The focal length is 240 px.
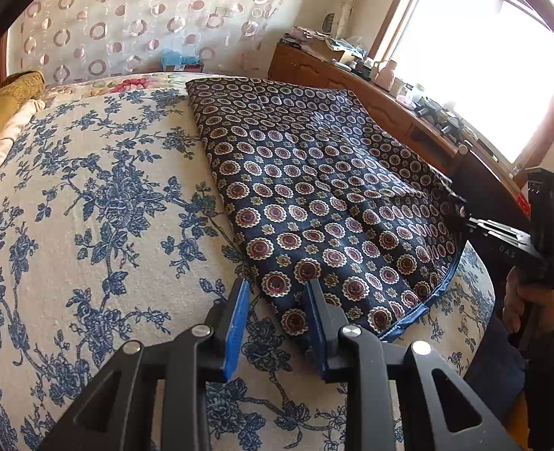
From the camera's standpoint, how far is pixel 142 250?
0.403 feet

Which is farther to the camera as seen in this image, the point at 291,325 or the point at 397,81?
the point at 397,81

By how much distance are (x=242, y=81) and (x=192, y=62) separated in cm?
169.4

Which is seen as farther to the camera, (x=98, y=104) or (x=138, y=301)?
(x=98, y=104)

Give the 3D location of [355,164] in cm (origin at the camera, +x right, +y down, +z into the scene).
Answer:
(8.2, -6.4, 23.0)

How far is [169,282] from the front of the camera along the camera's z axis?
4.60 inches

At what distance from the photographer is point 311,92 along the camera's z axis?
30.8 centimetres

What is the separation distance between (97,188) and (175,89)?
22.0cm

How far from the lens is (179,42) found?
1.324m

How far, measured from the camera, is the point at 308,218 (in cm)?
16.4

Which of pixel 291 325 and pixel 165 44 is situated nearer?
pixel 291 325

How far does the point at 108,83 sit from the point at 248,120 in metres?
1.148

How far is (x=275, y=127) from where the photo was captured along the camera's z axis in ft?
0.761

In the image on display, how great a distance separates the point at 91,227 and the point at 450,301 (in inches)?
11.81

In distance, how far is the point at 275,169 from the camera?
187mm

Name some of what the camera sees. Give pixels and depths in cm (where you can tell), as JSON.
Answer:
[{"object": "wooden table", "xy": [357, 83], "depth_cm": 124.2}, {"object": "blown-out window", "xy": [483, 57]}, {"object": "blue floral cover", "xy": [101, 202], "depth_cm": 13.1}, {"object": "navy garment", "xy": [319, 187], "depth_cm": 19.2}, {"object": "ring-patterned curtain", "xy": [128, 22]}, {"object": "gold cushion", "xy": [10, 95]}]

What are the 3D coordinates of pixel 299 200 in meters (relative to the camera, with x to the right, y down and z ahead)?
(0.017, -0.019, 0.173)

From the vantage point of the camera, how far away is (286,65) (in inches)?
67.29
